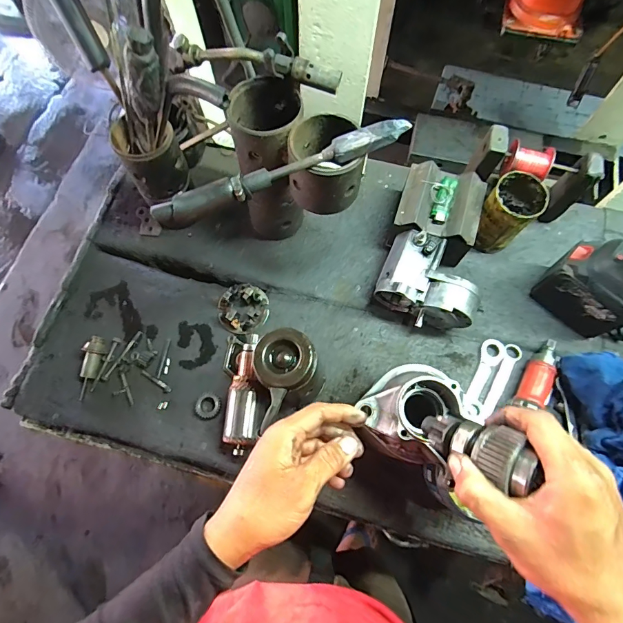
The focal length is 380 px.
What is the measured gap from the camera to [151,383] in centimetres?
57.7

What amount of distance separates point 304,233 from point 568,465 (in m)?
0.498

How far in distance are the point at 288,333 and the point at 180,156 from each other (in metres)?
0.299

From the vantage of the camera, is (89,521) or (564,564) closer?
(564,564)

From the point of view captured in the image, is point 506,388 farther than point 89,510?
No

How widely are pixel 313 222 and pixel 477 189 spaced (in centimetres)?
26.1

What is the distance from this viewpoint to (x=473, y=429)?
1.008ft

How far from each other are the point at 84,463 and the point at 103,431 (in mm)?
977

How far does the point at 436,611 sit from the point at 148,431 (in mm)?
1094

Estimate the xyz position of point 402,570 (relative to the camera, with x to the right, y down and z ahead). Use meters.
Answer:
(0.282, 0.799, 1.182)

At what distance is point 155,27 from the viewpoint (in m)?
0.386

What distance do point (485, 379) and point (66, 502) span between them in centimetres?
142.0

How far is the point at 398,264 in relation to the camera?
0.550m

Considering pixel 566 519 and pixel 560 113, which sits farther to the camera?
pixel 560 113

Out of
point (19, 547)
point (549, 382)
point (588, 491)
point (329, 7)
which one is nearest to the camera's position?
point (588, 491)

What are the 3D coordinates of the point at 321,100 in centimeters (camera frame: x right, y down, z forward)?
(1.9, -41.0, 74.3)

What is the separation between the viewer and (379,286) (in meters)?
0.557

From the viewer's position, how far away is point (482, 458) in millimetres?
284

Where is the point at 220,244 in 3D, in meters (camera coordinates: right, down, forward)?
(-0.155, -0.114, 0.654)

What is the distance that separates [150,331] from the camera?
604 millimetres

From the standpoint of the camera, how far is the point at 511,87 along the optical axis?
1330 mm

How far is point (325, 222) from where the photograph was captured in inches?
25.81

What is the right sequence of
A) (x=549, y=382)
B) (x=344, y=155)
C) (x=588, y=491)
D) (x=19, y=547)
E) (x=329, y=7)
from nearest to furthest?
(x=588, y=491)
(x=344, y=155)
(x=549, y=382)
(x=329, y=7)
(x=19, y=547)
